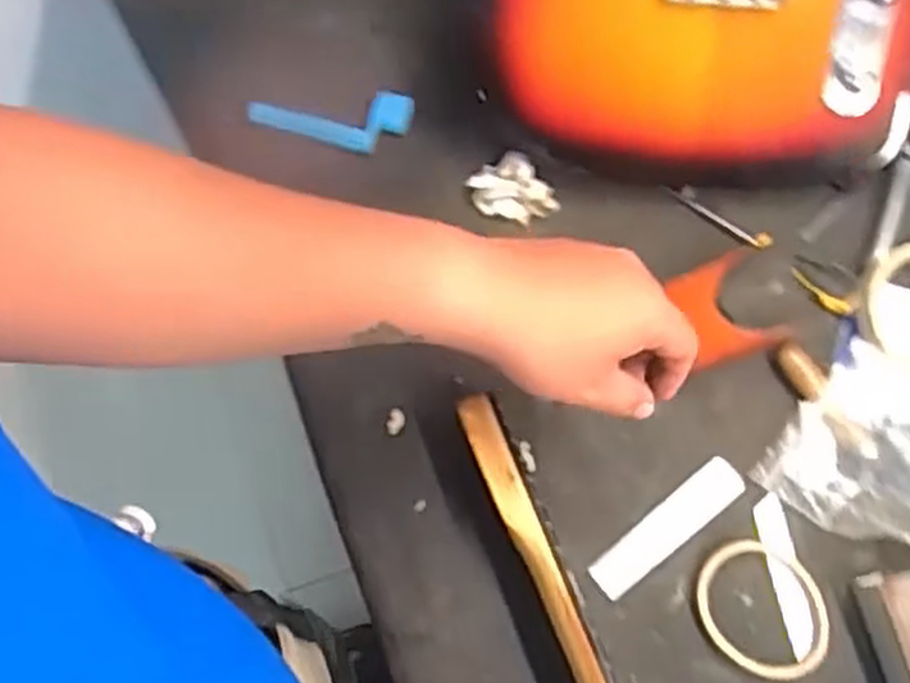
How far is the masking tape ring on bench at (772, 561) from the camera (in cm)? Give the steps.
Edge pixels: (762, 542), (762, 682)
Physical size: about 9.2 cm
Size in pixels = 682 - 542 = 140 px
Focal length: about 960 px
Depth = focal length * physical size / size in pixels = 960 * 9.2 / 140 = 63.1 cm
